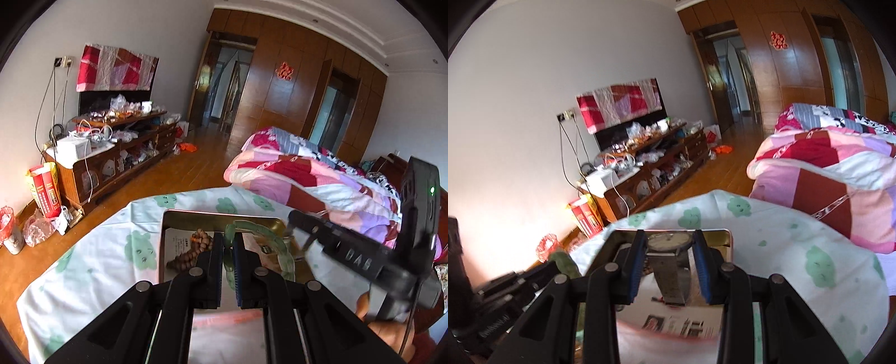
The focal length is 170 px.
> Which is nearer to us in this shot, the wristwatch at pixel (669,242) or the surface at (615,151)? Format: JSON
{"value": "wristwatch at pixel (669,242)"}
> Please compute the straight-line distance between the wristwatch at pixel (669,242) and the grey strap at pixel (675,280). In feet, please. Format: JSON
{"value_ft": 0.1}
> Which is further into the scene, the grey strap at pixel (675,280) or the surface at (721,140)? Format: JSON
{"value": "surface at (721,140)"}
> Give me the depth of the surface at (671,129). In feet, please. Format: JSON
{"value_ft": 5.0}
